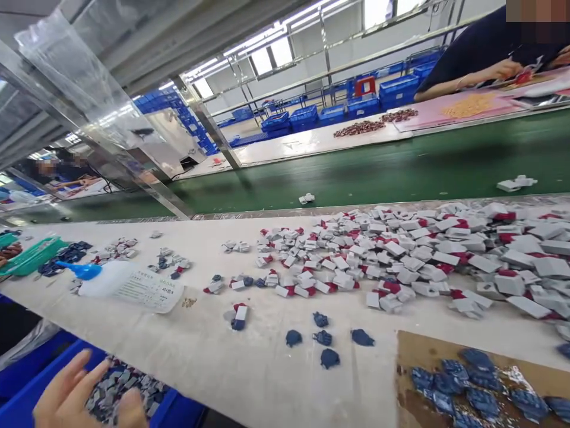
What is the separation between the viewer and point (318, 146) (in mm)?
791

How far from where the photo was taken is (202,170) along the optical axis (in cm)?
106.8

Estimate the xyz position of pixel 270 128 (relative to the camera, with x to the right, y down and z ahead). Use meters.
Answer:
(-0.278, -2.002, 3.346)

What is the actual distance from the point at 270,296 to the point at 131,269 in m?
0.233

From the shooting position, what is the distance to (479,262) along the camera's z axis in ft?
0.839

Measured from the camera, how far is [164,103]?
245.4cm

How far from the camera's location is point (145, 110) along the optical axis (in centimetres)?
254.1

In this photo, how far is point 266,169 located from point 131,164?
504mm

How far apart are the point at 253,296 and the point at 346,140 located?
77.7 centimetres

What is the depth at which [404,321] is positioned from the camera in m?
0.245

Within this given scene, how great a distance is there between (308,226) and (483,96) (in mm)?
942

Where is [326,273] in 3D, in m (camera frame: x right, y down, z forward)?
(0.064, 0.124, 0.300)

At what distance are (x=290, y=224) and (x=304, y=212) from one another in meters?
0.063

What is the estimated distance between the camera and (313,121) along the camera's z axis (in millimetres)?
3409

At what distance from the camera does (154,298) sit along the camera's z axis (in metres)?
0.301

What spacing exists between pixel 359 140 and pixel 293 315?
0.762m

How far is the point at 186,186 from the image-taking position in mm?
1033

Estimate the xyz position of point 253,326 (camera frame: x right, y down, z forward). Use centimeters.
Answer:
(-4.8, 22.9, 27.9)
